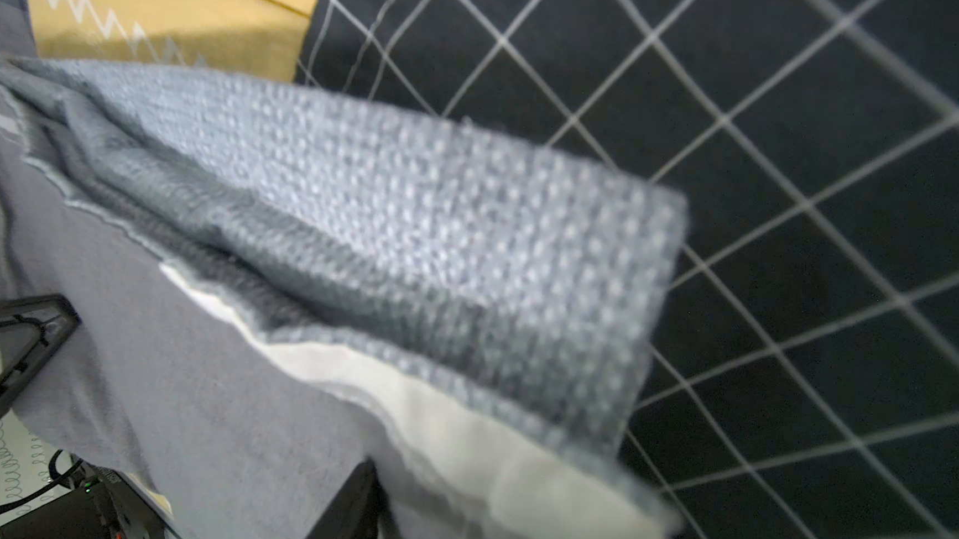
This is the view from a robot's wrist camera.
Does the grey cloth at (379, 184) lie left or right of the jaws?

Left

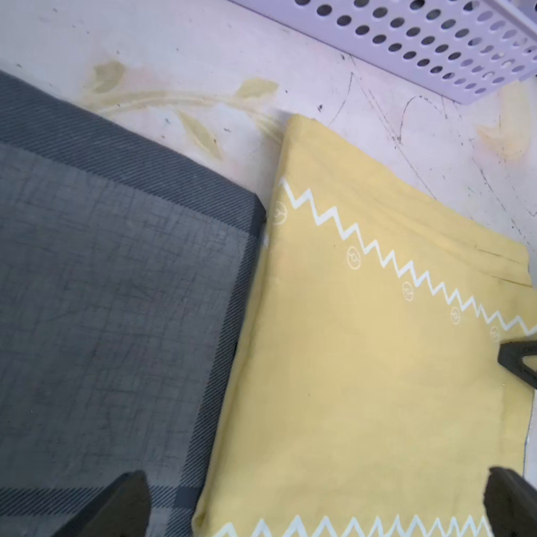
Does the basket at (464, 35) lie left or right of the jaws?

Right

